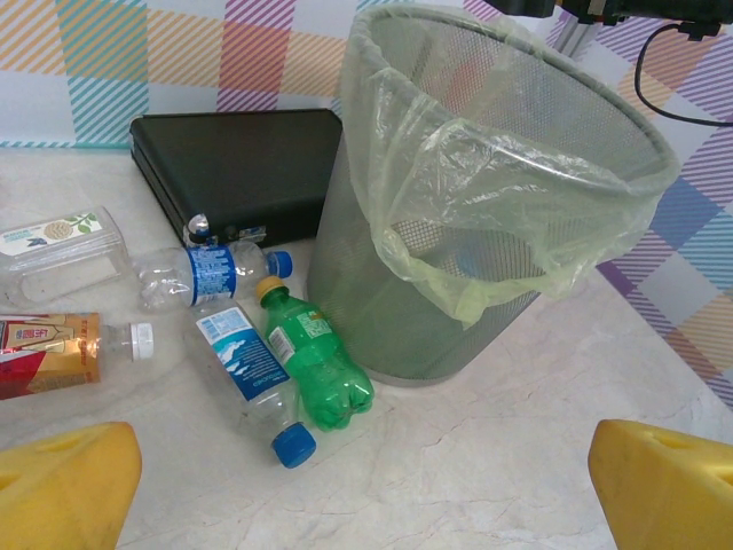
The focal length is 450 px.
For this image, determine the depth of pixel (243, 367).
36 cm

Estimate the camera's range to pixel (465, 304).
34 cm

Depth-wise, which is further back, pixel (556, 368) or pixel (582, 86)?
pixel (556, 368)

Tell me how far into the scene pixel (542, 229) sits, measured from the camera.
28 cm

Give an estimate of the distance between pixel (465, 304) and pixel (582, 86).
25 cm

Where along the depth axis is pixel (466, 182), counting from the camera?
26 cm

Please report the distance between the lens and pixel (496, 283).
32 cm

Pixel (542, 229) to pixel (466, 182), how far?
6 cm

